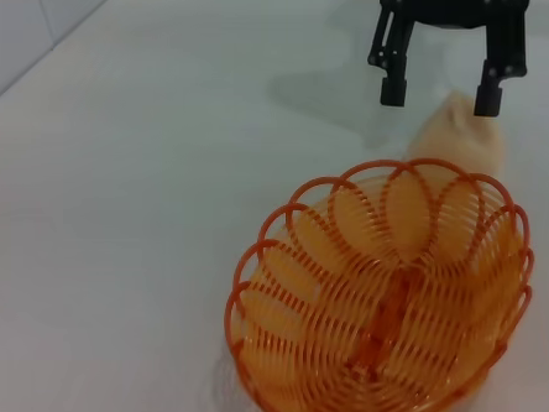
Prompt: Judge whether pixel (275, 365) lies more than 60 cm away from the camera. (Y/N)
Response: N

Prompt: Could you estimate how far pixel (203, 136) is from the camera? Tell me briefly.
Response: 54.6 cm, roughly.

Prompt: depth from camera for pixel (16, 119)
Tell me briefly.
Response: It's 58.6 cm away.

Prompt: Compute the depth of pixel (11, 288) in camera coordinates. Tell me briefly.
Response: It's about 44.2 cm away.

